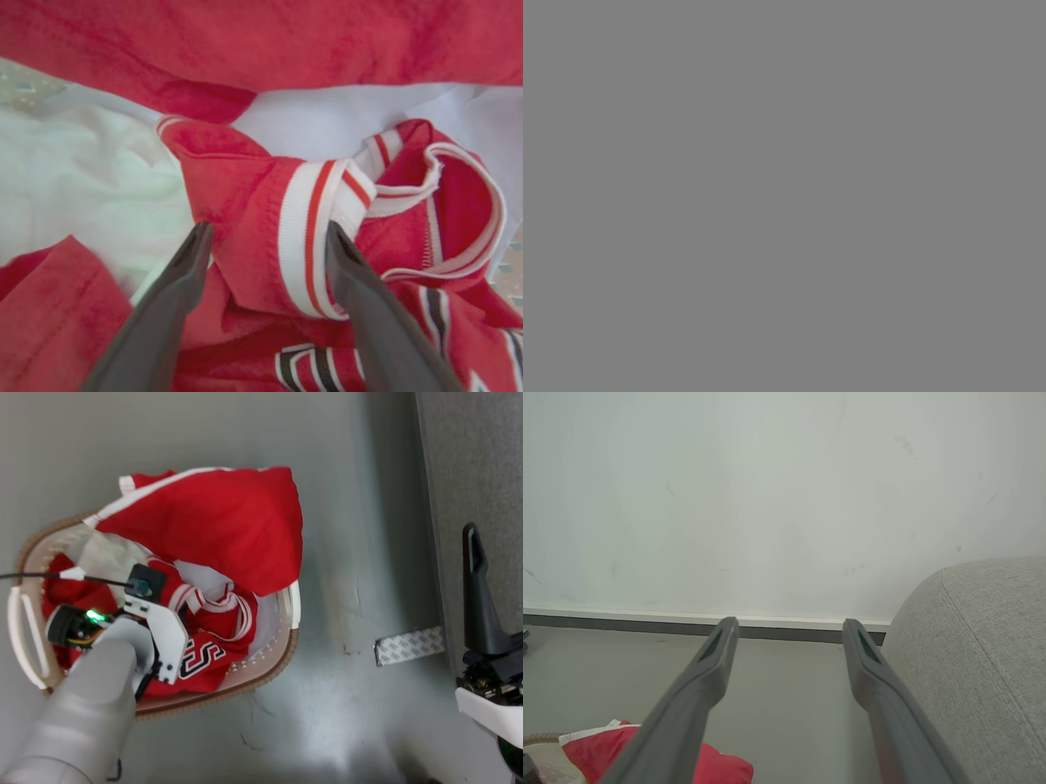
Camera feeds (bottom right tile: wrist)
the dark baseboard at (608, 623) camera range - 75.2 cm
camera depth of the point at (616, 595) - 69.6 cm
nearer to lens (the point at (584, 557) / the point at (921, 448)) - the point at (921, 448)
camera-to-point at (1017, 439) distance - 40.0 cm
